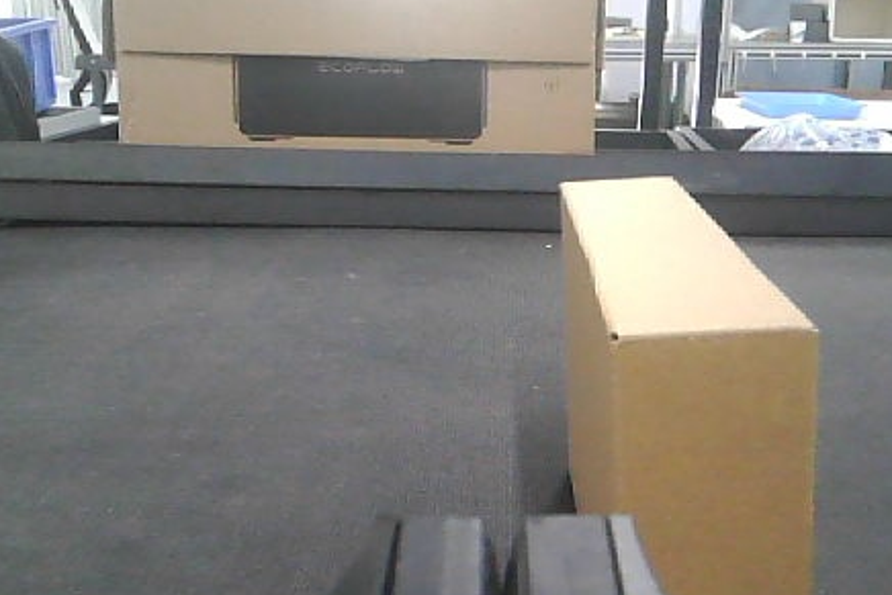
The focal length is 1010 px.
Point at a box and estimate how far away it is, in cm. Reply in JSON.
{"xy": [269, 31], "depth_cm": 93.9}
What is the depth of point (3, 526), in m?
0.440
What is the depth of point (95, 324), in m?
0.702
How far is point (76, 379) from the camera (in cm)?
60.4
